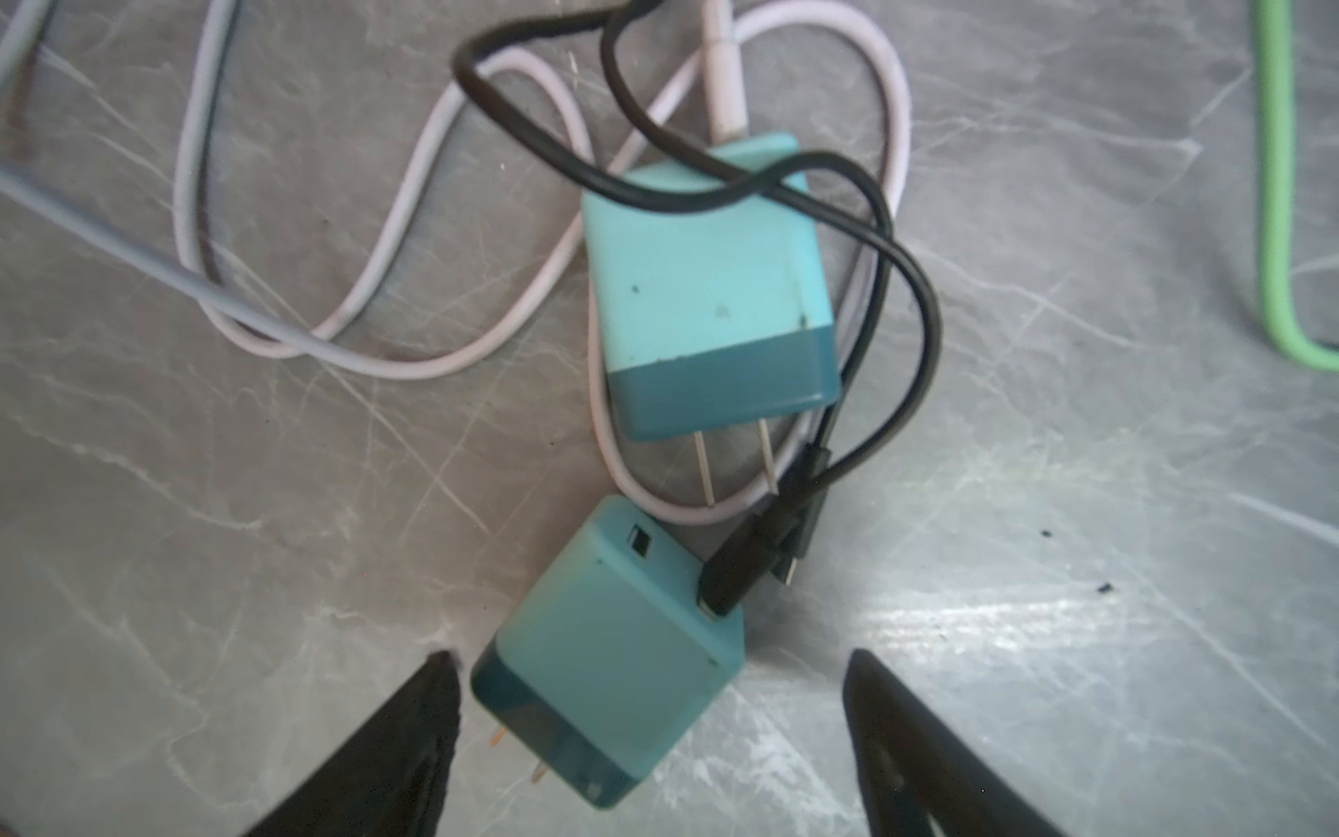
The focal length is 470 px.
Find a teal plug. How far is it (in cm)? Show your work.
Pixel: (616, 673)
Opposite edges: (534, 586), (693, 723)
Apparent size = √((693 − 534)² + (723 − 586)²) = 210 px
Physical size ≈ 3.9 cm
Depth = focal length × physical size ÷ apparent size = 470 × 3.9 ÷ 210 = 8.7 cm
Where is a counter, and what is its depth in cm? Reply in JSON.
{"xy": [217, 579], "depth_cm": 13.2}
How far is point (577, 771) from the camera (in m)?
0.092
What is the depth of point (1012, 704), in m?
0.107
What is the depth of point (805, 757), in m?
0.115
